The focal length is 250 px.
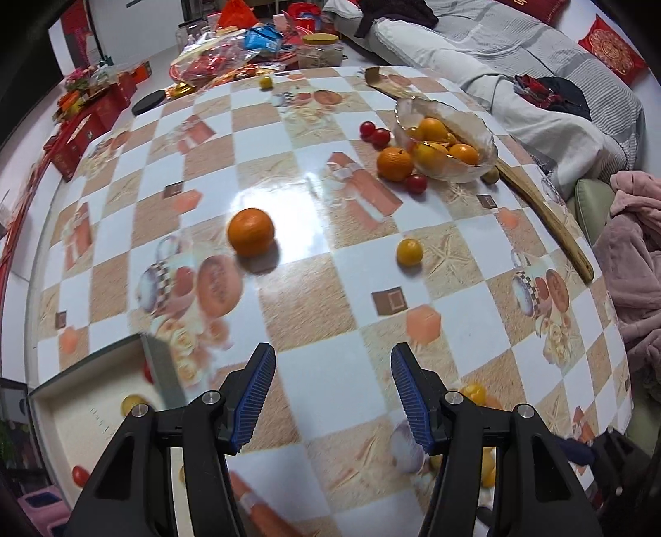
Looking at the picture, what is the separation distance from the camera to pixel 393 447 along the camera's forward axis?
0.497ft

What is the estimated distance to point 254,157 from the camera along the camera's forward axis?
0.244 m

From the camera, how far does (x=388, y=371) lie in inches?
6.81

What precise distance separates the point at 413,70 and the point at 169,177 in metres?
0.498

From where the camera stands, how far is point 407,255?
0.629ft

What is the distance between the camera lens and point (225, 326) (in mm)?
178

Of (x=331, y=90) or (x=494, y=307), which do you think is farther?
(x=331, y=90)

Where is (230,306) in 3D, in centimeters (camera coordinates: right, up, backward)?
(-7.9, -1.9, -18.4)

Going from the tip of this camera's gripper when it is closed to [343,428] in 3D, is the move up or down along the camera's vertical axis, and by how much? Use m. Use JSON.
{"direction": "down", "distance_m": 0.067}

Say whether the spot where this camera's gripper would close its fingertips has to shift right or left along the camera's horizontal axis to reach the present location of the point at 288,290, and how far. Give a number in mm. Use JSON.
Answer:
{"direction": "left", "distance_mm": 34}

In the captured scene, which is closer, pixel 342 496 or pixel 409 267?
pixel 342 496

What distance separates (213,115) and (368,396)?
0.395 meters

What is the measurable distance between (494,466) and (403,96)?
0.471 m

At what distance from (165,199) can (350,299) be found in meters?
0.220

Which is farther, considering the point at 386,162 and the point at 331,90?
the point at 331,90

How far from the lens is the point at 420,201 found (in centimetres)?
23.2

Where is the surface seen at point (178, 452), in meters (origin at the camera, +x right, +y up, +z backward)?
(-0.117, -0.129, -0.135)

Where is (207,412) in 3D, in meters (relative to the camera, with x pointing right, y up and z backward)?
(-0.040, -0.042, -0.066)

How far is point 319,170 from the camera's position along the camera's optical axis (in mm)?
239

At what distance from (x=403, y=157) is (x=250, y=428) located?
0.241 metres

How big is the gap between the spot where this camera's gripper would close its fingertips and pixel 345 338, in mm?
51

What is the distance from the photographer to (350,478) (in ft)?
0.465

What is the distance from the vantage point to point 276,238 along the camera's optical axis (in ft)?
0.680

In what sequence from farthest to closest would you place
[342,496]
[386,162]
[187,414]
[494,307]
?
[386,162]
[494,307]
[342,496]
[187,414]

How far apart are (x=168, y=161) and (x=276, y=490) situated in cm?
35.9

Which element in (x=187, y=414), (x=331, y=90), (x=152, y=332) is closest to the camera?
(x=187, y=414)

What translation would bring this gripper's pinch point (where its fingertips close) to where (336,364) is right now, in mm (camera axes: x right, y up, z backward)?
(3, -24, -42)
